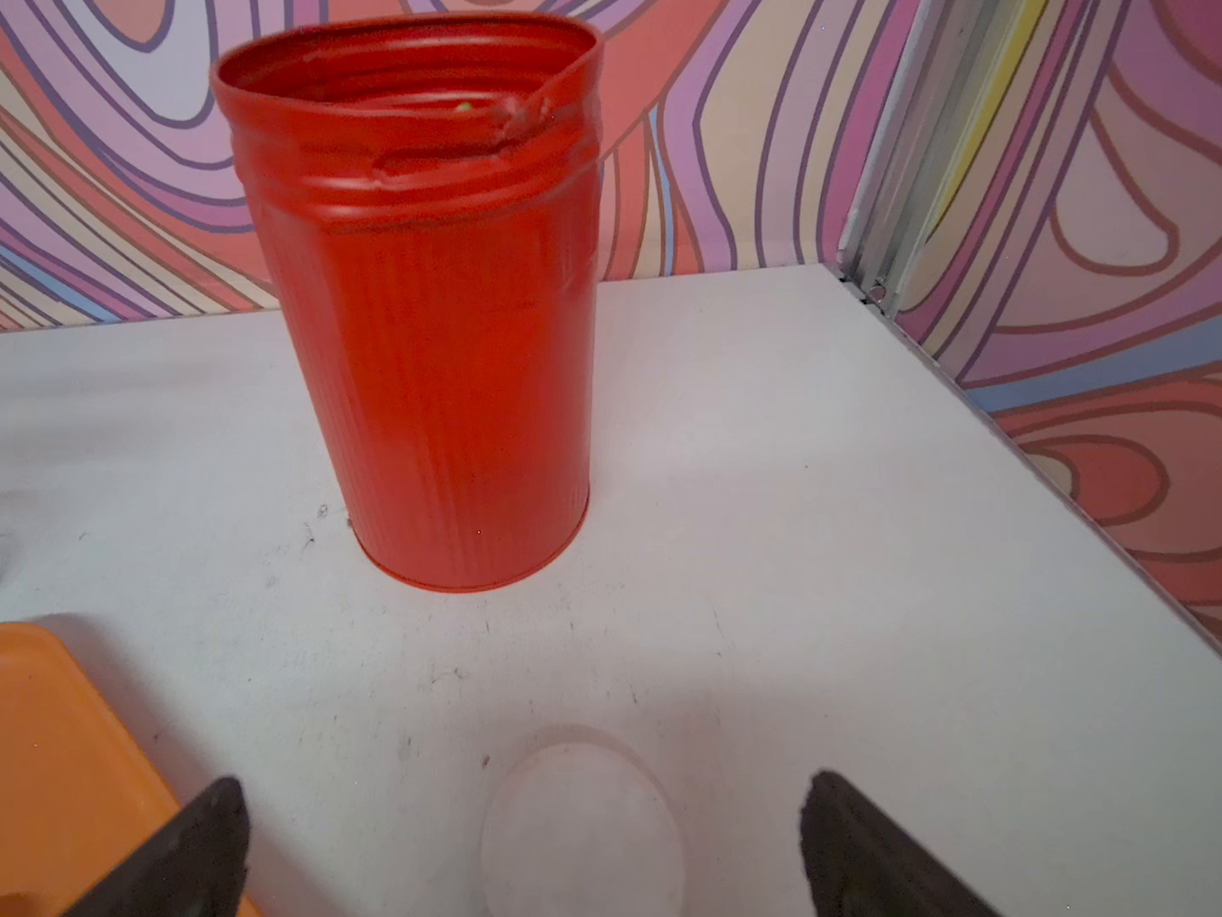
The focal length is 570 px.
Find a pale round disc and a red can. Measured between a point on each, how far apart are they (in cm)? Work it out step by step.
Pale round disc: at (581, 862), depth ≈ 14.8 cm
Red can: at (449, 368), depth ≈ 15.9 cm
Gap across the image ≈ 12.6 cm
Depth gap = 15.9 - 14.8 = 1.1 cm
Distance = √(gap across the image² + depth gap²) = √(12.6² + 1.1²) = 12.6 cm
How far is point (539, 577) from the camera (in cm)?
22.7
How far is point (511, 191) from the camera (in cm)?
13.5
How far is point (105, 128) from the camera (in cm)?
34.9
